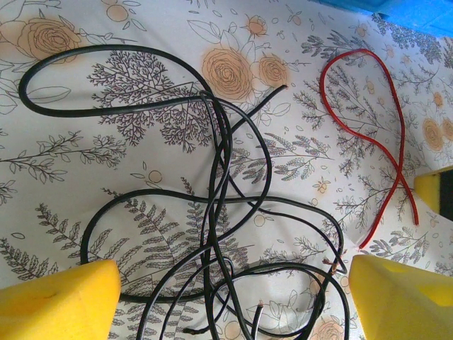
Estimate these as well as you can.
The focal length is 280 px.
How close are the fingertips to the blue bin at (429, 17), distance-wise? Use mm.
343 millimetres
